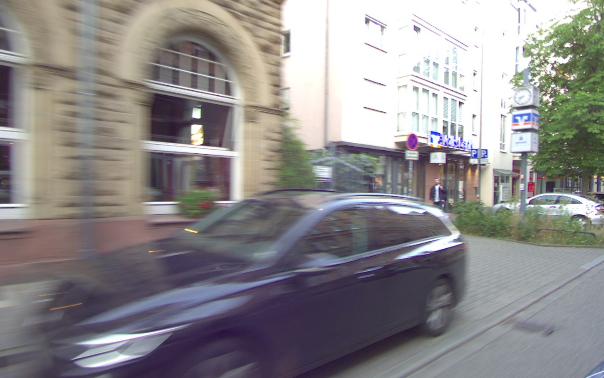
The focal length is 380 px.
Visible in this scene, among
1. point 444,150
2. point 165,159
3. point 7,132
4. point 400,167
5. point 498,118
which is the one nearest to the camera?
point 7,132

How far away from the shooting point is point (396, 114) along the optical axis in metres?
18.9

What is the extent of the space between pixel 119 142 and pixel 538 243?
11.0 meters

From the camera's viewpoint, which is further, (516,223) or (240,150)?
(516,223)

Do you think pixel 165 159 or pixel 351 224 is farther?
pixel 165 159

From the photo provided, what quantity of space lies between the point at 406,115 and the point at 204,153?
14.2 meters

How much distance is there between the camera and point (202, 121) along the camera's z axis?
8.24 metres

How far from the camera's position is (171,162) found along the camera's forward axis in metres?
9.31

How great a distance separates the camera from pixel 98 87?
5096 mm

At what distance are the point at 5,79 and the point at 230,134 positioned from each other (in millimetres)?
3599

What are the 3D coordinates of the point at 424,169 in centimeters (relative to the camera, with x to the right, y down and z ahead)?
(662, -101, 2096)

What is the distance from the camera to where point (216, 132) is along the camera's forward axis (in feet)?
23.7

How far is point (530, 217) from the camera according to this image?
38.3 ft

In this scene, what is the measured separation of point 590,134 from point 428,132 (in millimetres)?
6836

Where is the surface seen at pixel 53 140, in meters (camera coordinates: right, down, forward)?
(-3.20, -0.61, 4.75)

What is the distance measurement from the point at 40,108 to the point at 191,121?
4859 mm

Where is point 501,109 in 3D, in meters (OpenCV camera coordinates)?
(13.20, -5.06, 25.82)

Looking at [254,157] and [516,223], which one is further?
[516,223]

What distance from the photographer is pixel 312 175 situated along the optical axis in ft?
24.4

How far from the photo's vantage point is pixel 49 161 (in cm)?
474

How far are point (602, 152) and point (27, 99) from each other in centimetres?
2003

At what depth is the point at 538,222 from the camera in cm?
1120

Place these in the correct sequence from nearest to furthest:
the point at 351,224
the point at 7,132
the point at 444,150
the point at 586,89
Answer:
1. the point at 351,224
2. the point at 7,132
3. the point at 586,89
4. the point at 444,150
